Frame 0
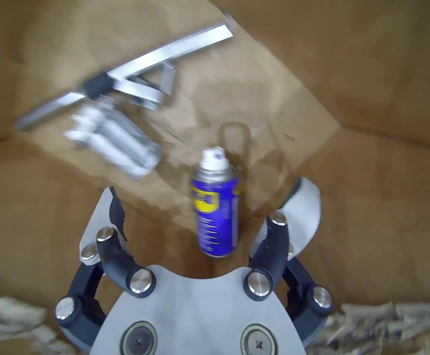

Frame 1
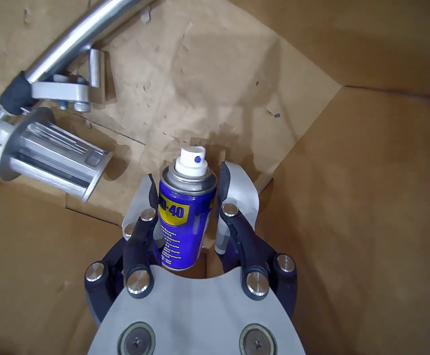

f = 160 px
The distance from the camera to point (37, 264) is 14.4 cm.
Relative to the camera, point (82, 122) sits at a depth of 14.6 cm.
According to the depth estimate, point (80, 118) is 14.4 cm from the camera.
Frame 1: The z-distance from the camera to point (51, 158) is 12.5 cm.
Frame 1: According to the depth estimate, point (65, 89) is 11.0 cm from the camera.
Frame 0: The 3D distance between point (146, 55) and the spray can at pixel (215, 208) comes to 14.5 cm.
